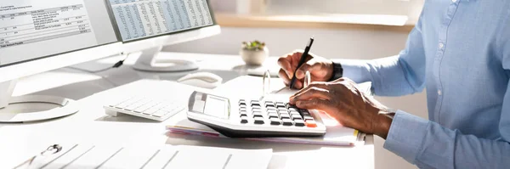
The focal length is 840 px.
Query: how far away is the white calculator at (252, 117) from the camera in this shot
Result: Roughly 112.7 cm.
